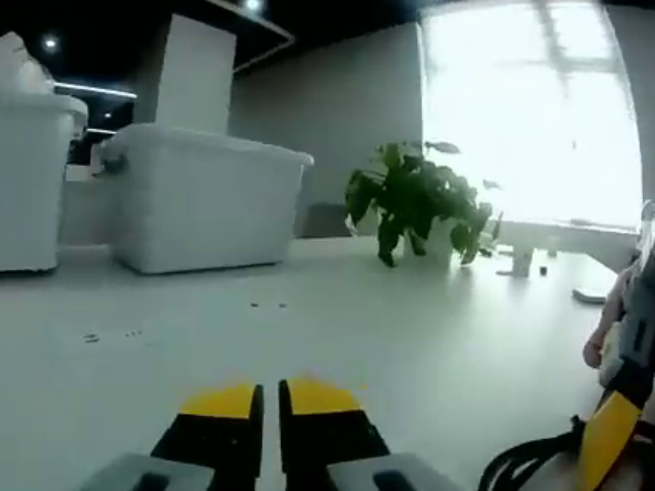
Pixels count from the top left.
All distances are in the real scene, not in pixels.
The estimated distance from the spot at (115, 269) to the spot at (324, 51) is 127.9 inches.
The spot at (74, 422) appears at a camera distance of 4.7 inches.
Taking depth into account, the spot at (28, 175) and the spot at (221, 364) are 15.3 inches apart.
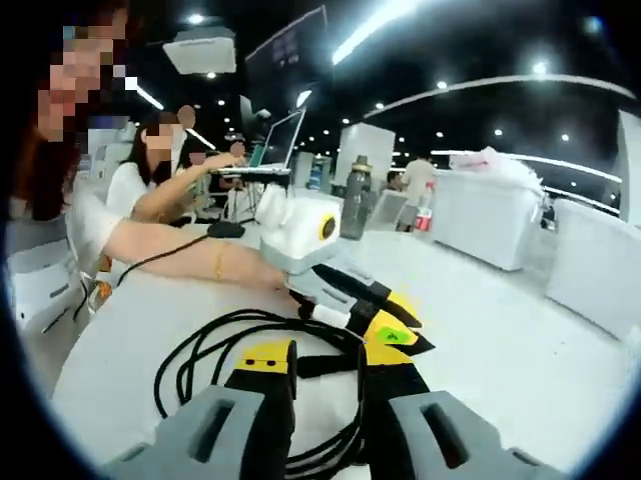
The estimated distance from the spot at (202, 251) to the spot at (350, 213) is 16.9 inches.
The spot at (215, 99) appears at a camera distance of 128.3 inches.
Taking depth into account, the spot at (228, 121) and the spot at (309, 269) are 229.1 inches apart.
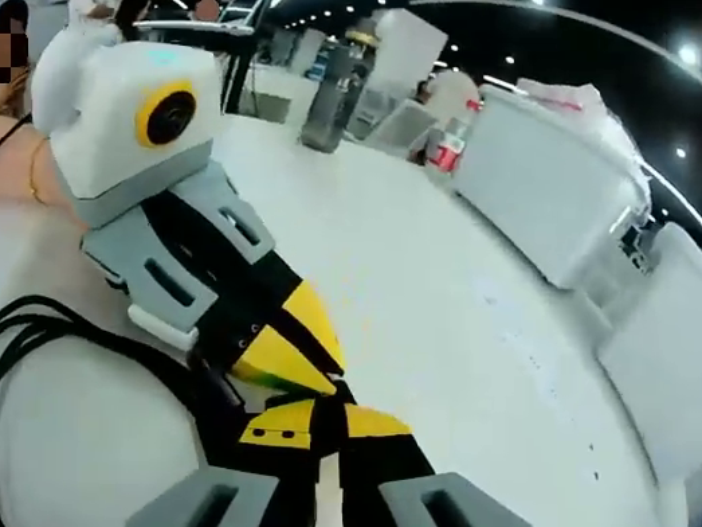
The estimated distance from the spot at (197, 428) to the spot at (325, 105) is 18.1 inches.
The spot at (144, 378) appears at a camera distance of 3.6 inches.
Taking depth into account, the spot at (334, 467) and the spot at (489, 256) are 14.9 inches apart.
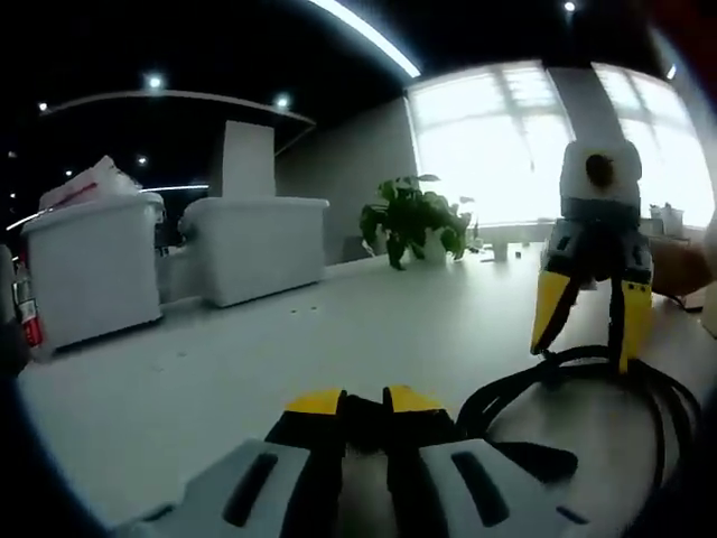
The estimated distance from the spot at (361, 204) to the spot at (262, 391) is 113.2 inches.
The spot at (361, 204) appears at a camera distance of 113.0 inches.
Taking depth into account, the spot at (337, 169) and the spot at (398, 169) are 38.3 inches apart.
